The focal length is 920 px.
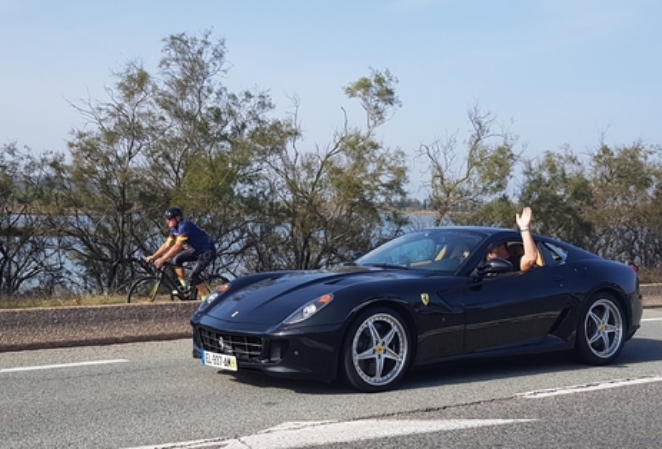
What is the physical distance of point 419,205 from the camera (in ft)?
71.6

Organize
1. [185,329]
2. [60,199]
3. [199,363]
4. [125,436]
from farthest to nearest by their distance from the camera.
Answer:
[60,199]
[185,329]
[199,363]
[125,436]

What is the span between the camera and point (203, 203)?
64.4ft

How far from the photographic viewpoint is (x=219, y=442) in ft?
19.2

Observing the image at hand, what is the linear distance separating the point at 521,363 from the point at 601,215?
14.0m

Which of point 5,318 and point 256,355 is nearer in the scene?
point 256,355

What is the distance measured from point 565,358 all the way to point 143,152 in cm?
1319

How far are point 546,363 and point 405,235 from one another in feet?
6.28

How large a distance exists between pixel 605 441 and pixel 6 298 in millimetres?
8750

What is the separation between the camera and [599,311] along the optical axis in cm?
913

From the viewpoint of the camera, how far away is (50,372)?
847 cm

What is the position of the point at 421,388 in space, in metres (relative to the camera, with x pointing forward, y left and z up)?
(7.73, -0.76, -1.37)

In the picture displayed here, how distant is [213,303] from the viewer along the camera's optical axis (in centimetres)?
804

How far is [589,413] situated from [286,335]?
2.38 meters

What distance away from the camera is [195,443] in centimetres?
581

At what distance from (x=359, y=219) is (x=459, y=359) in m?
13.0

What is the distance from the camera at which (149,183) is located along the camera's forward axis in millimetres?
20187

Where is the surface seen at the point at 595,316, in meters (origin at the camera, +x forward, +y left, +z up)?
(9.09, -2.63, -0.92)

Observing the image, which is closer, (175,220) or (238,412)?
(238,412)

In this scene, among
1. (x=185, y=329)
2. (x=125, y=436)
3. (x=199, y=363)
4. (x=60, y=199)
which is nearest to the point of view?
(x=125, y=436)

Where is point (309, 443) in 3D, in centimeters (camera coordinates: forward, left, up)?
(584, 13, -138)

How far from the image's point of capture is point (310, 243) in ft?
68.2

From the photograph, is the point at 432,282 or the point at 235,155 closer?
the point at 432,282
